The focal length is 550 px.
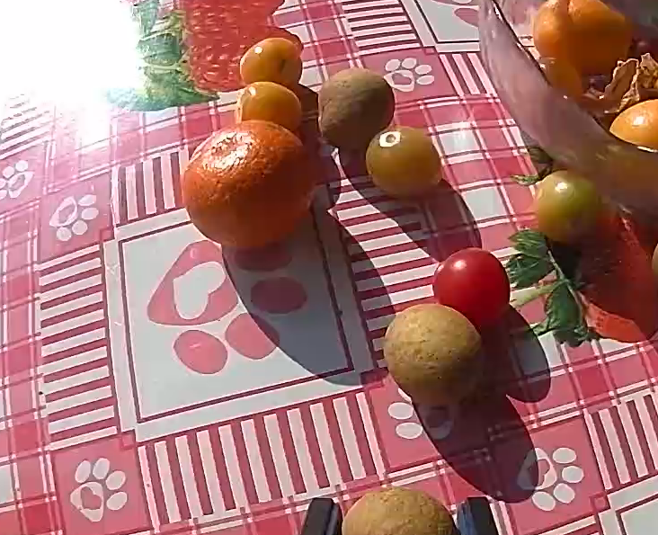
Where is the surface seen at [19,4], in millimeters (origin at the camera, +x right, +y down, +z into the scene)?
(-174, -154, 250)

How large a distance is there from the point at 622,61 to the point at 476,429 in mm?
142

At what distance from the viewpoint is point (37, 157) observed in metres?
0.197

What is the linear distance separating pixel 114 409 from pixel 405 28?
0.180m

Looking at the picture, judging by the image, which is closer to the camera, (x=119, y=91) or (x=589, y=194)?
(x=589, y=194)

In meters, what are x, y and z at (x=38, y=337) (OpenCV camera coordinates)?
(-0.096, 0.019, 0.164)

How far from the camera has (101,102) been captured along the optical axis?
8.12 inches

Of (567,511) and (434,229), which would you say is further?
(434,229)

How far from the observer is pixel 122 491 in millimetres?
142

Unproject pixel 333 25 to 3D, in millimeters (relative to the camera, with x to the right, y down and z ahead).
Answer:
(-1, -102, 217)

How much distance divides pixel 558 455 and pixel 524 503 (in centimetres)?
1.7

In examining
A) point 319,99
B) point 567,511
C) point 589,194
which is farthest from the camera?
point 319,99

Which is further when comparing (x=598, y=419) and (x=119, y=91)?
(x=119, y=91)

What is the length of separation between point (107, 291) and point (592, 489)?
160 mm

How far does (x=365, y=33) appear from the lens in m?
0.214

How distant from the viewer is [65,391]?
0.511 feet

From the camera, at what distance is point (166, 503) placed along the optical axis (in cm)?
14.0

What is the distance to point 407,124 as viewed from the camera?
0.628ft

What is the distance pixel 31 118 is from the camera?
0.208 m

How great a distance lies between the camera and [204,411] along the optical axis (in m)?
0.151

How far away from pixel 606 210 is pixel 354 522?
13.7cm

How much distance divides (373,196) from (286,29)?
0.305 feet

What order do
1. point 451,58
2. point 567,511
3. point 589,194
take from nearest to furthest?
point 567,511 < point 589,194 < point 451,58
